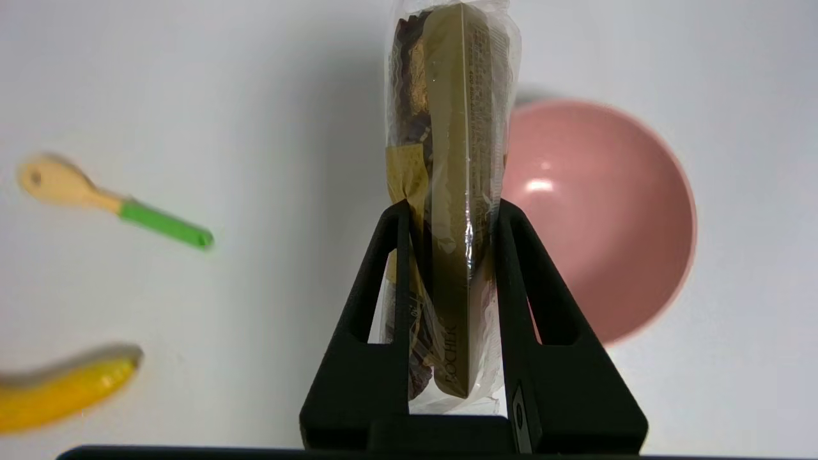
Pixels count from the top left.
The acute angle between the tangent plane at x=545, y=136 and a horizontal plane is 63 deg.
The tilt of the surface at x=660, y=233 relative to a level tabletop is 70 deg.
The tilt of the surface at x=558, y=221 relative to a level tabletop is 4 deg.
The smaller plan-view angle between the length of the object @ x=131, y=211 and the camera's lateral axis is 20 deg.
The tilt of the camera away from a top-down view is 7 deg.
